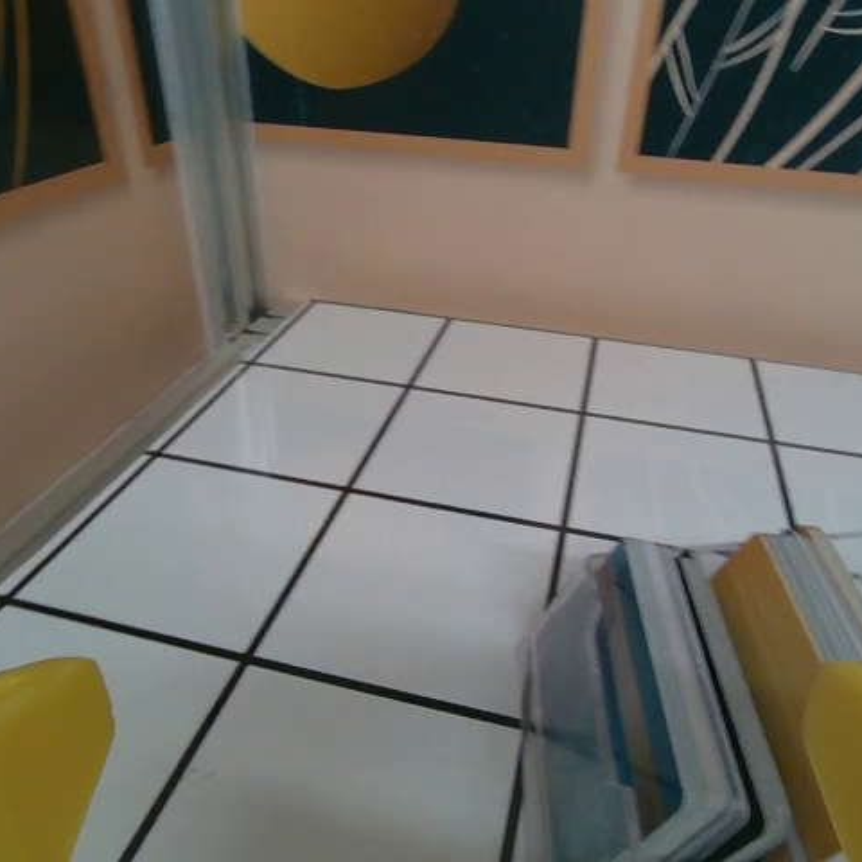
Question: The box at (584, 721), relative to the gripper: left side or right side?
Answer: right

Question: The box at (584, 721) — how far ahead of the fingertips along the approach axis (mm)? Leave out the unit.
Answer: 72

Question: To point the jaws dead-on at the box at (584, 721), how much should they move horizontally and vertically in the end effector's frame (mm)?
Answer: 36 to the right, 86 down

